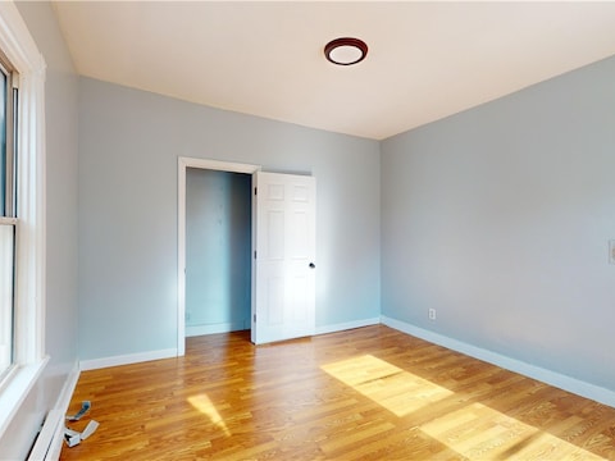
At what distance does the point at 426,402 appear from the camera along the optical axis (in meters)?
2.54

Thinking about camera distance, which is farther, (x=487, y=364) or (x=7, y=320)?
(x=487, y=364)

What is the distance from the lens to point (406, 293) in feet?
14.2

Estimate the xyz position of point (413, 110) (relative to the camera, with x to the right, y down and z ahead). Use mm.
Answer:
(1159, -1308, 3655)

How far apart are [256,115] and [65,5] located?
2024 mm

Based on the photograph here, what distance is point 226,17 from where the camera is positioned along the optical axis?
7.06 ft

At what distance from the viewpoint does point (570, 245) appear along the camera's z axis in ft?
8.92

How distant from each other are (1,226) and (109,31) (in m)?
1.58

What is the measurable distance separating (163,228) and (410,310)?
3070 millimetres

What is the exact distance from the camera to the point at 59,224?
2.20 meters

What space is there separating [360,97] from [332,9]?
4.49 ft

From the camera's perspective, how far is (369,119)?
398cm

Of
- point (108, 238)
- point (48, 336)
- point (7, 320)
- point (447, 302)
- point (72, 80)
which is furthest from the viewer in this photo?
point (447, 302)

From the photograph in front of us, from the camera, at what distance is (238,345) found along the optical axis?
3.85 m

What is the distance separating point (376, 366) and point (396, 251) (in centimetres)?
173

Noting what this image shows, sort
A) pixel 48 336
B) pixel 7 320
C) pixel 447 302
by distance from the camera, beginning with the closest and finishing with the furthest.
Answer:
pixel 7 320 → pixel 48 336 → pixel 447 302

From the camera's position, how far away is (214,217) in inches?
174

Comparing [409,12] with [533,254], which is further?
[533,254]

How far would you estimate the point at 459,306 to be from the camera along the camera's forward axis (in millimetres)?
3633

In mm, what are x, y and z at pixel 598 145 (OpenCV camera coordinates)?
(2250, -657, 2546)

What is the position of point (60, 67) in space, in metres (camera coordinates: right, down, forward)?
(-1.62, -1.08, 2.26)

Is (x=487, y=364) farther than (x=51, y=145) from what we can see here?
Yes

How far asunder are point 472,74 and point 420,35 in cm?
83
